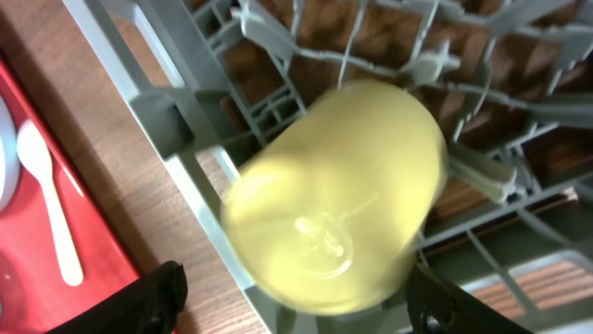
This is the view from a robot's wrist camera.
Input: What is the direct line distance between the spot at pixel (x=290, y=100) and the spot at pixel (x=402, y=225), in mm? A rough figure will do. Just the number.
Output: 128
Input: What is the direct line distance between the spot at pixel (x=529, y=263) and the spot at pixel (x=438, y=71), in mm? A rough figure will do. Just the number.
Output: 105
Input: What is the direct line distance between the spot at pixel (x=83, y=16) and the spot at pixel (x=190, y=99), in mm? A rough figure will do. Just the number.
Output: 53
